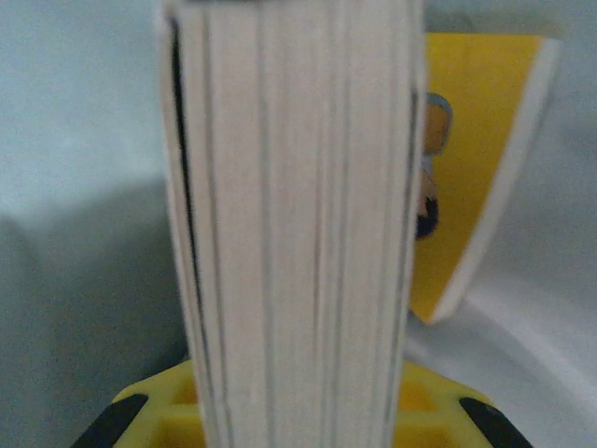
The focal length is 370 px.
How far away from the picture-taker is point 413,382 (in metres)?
0.070

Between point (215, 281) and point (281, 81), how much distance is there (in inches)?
1.11

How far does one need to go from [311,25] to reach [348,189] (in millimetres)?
22

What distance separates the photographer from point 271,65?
0.155 ft

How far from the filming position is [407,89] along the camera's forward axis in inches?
2.00

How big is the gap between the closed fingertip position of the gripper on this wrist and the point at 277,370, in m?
0.044

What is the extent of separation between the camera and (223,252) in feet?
0.164

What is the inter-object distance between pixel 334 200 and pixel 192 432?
0.145 feet

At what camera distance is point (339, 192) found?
5.1cm

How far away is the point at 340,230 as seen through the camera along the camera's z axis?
52 millimetres

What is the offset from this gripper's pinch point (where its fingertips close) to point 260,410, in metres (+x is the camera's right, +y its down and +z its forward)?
(-0.007, -0.007, -0.042)

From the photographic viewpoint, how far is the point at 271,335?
5.2 centimetres

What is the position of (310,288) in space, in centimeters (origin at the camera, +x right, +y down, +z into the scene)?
(0.2, 0.9, 5.3)

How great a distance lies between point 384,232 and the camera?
54 mm

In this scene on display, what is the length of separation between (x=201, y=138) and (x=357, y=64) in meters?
0.023

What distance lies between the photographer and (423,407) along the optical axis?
66mm

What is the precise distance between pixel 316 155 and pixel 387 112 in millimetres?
12

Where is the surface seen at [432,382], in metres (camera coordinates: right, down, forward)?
(0.026, 0.030, 0.068)

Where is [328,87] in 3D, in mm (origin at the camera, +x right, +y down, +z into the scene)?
(4, -18, 49)
